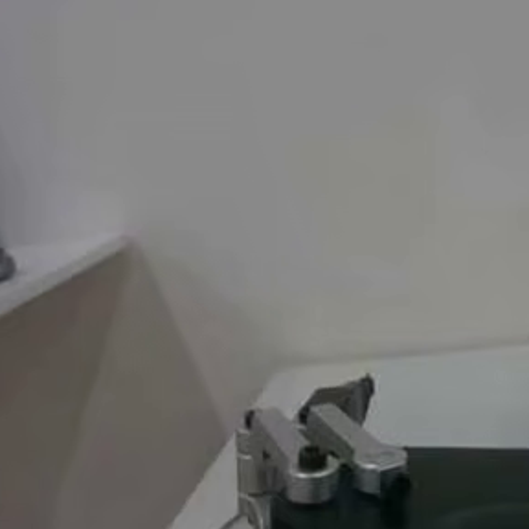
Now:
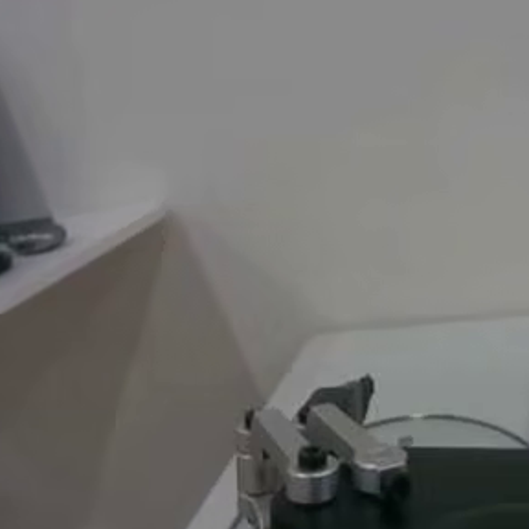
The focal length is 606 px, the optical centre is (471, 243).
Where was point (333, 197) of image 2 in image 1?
[300, 225]
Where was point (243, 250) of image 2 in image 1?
[206, 281]
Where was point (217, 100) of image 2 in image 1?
[181, 126]
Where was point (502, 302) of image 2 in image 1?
[474, 332]
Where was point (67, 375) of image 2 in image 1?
[18, 413]
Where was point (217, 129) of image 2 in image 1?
[181, 156]
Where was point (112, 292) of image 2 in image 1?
[69, 325]
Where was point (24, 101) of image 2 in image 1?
out of view
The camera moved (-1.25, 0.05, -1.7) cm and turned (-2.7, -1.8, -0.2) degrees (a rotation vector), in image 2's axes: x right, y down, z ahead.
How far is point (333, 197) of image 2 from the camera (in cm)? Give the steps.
Match in image 1: (300, 225)
Lens distortion: small
Without the rotation = (300, 225) rotated by (2.7, 1.8, 0.2) degrees = (320, 196)
Shift in x = 320 - 333 = -13 px
Pixels from centre = 320 - 471 = -151 px
Depth = (focal length * move right - pixels from centre * move ahead) / shift = (606 * (-1.25) - (-151) * (-1.7)) / (-13) = (-757.5 - 256.7) / (-13) = -1014.2 / (-13) = 78.0 cm
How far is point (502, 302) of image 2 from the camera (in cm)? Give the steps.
Match in image 1: (474, 332)
Lens distortion: small
Without the rotation = (474, 332) rotated by (2.7, 1.8, 0.2) degrees = (493, 303)
Shift in x = 493 - 502 = -9 px, too small to triangulate
Estimated depth: about 80.2 cm
